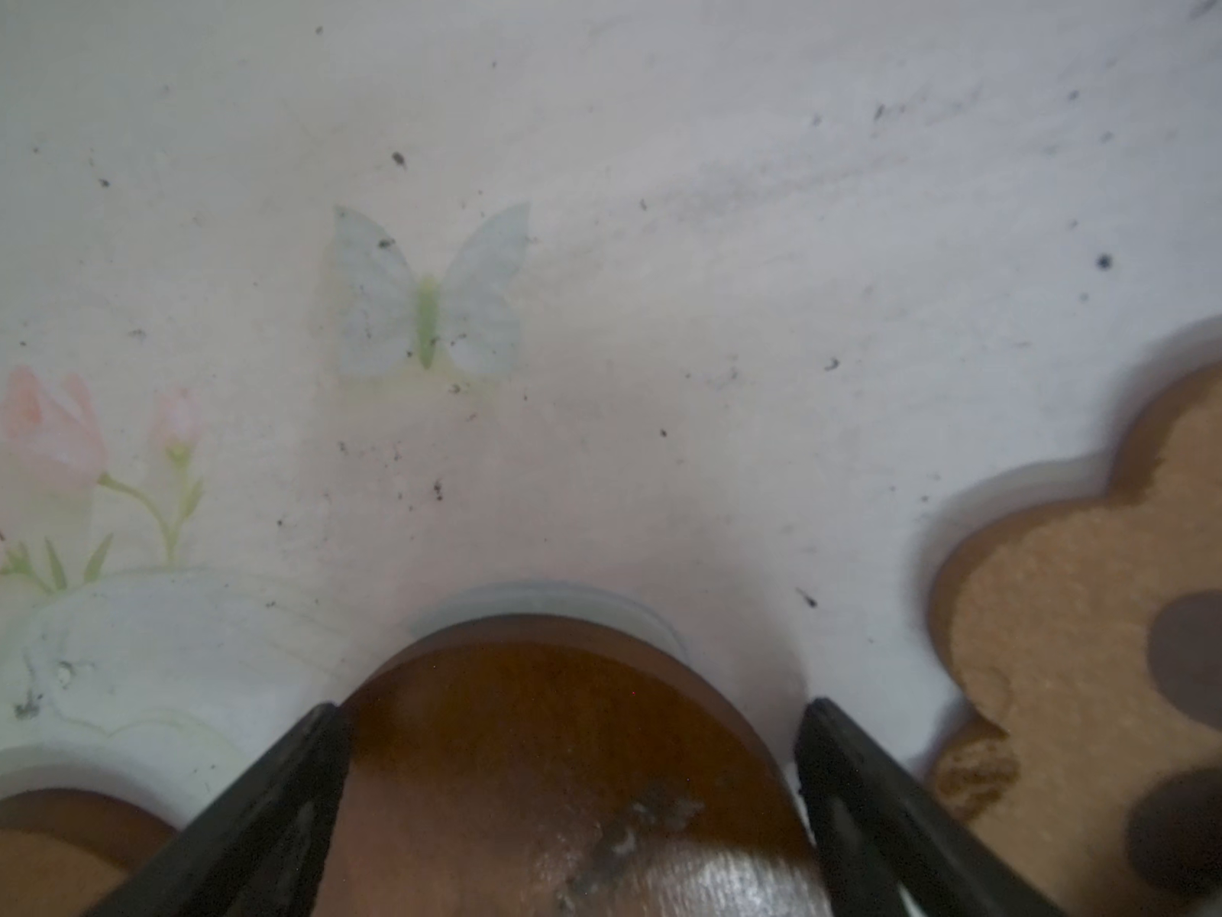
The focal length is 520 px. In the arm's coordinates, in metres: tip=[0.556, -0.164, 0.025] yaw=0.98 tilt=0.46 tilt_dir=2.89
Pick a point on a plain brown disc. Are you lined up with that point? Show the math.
Plain brown disc: pixel (564, 781)
Going straight down, the gripper lands at: (570, 740)
Offset right in the picture: about -0.001 m
Offset up in the picture: about -0.003 m
Picture right, in the arm's axes = (cos(yaw), sin(yaw)) = (cos(0.98), sin(0.98)) = (0.557, 0.830)
Picture up, in the arm's axes = (-sin(yaw), cos(yaw)) = (-0.830, 0.557)
Move = offset right * picture right + offset up * picture up = -0.001 * (0.557, 0.830) + (-0.003) * (-0.830, 0.557) = (0.002, -0.003) m
Goal = tip + move = (0.556, -0.164) + (0.002, -0.003) = (0.558, -0.167) m
Length of the move = sqrt(0.002^2 + (-0.003)^2) = 0.004 m
Lined up (within 0.02 m)? 0.004 < 0.02, so yes
